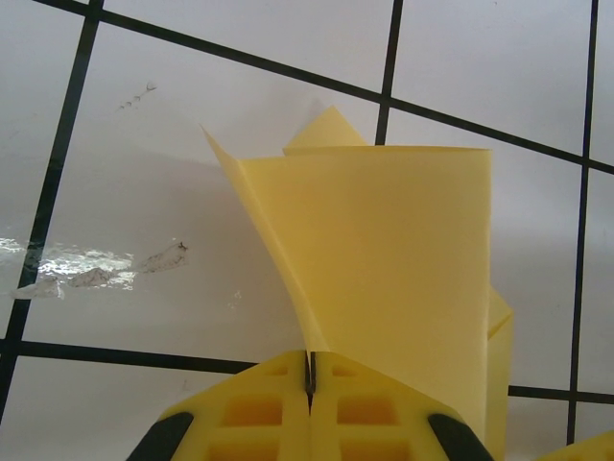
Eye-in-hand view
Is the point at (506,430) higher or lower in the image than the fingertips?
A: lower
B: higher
A
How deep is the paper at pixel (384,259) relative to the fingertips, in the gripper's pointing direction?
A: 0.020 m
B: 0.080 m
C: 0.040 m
C
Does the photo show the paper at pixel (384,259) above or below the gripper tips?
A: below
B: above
B
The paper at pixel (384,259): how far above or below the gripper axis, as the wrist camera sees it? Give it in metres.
up: 0.009 m
